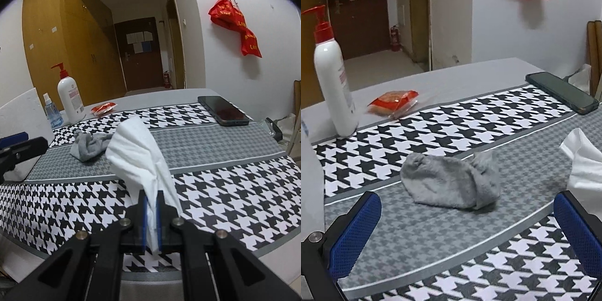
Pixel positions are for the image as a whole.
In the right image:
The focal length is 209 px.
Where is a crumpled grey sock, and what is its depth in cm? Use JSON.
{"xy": [451, 182], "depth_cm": 21.2}
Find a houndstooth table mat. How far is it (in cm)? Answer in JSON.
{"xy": [465, 274], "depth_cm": 14.5}
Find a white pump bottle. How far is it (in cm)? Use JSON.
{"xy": [335, 78], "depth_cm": 23.5}
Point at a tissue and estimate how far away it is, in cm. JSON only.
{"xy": [593, 166], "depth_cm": 16.8}
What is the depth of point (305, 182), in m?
0.16
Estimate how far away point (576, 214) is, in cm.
8.3
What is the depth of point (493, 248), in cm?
16.5
